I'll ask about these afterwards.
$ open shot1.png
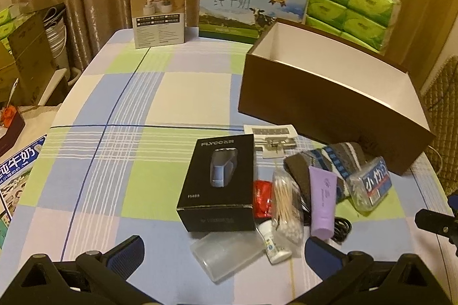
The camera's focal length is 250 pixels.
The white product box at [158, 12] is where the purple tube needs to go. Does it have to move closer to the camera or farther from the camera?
farther
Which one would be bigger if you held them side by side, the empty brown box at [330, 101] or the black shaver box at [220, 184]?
the empty brown box
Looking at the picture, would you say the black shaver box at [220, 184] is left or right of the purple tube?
left
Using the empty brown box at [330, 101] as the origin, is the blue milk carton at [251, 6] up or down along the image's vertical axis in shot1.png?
up
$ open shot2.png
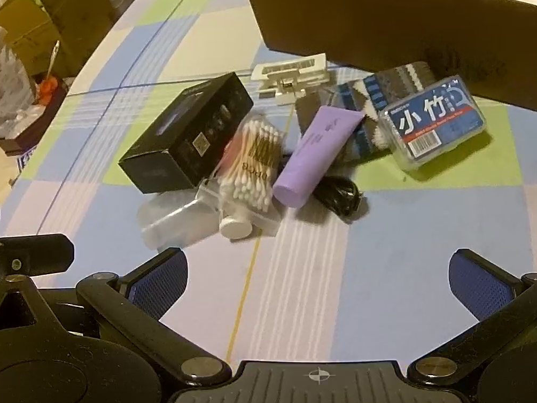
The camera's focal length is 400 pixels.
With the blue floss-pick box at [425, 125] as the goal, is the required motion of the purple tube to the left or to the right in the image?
right
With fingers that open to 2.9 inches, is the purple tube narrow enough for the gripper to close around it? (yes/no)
yes
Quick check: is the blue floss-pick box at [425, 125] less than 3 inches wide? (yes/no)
yes
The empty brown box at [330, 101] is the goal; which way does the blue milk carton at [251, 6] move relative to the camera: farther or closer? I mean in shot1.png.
closer
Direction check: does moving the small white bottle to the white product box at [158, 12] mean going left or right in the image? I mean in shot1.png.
left
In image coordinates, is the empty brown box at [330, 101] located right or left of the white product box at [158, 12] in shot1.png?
right
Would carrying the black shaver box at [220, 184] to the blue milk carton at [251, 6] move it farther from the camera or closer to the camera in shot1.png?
farther
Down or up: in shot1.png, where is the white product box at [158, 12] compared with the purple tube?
up
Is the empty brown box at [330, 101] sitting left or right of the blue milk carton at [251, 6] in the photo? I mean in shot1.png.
right
